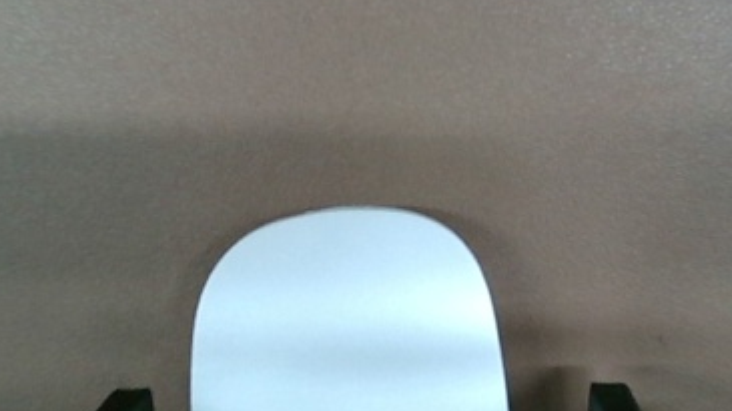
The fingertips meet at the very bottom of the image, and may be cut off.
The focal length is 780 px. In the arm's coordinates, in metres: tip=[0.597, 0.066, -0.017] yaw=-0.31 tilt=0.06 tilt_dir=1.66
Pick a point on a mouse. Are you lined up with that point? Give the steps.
Mouse: at (349, 405)
Going straight down, the gripper lands at: (374, 404)
Error right in the image: about -0.002 m
Error up in the image: about 0.009 m
Image right, in the arm's axes = (cos(yaw), sin(yaw)) = (cos(-0.31), sin(-0.31)) = (0.952, -0.305)
Image up, in the arm's axes = (-sin(yaw), cos(yaw)) = (0.305, 0.952)
Move = error right * image right + error up * image up = -0.002 * (0.952, -0.305) + 0.009 * (0.305, 0.952) = (0.001, 0.009) m
Target = tip + move = (0.597, 0.066) + (0.001, 0.009) = (0.598, 0.075) m
Distance to move = sqrt(0.001^2 + 0.009^2) = 0.009 m
Lined up (within 0.02 m)? 0.009 < 0.02, so yes
